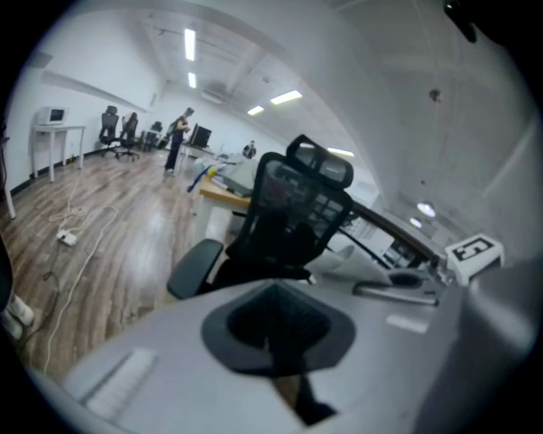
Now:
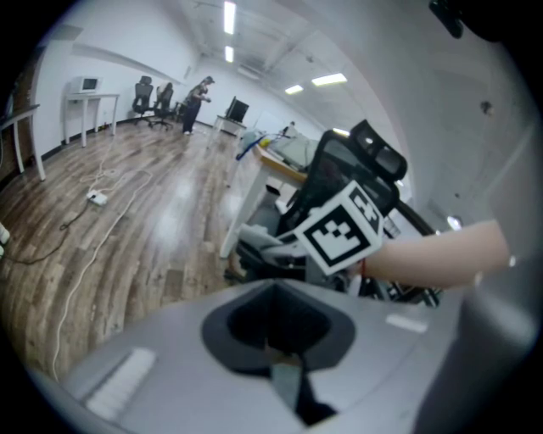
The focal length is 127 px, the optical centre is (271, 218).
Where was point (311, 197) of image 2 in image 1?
[260, 218]
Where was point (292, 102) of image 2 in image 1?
[255, 122]
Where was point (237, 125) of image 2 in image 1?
[202, 151]
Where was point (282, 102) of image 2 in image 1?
[246, 124]
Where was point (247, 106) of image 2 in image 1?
[209, 131]
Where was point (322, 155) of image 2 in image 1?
[264, 177]
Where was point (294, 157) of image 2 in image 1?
[243, 182]
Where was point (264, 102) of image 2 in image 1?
[228, 125]
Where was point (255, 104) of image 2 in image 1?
[219, 128]
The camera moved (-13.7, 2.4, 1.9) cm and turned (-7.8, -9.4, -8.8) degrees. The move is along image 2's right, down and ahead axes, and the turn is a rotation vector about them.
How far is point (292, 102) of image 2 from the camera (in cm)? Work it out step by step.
Match in image 1: (255, 122)
Lens distortion: too large to triangulate
Estimated depth ~ 442.2 cm
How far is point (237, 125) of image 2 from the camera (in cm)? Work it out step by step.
Match in image 1: (202, 151)
Lens distortion: too large to triangulate
Estimated depth ~ 238.6 cm
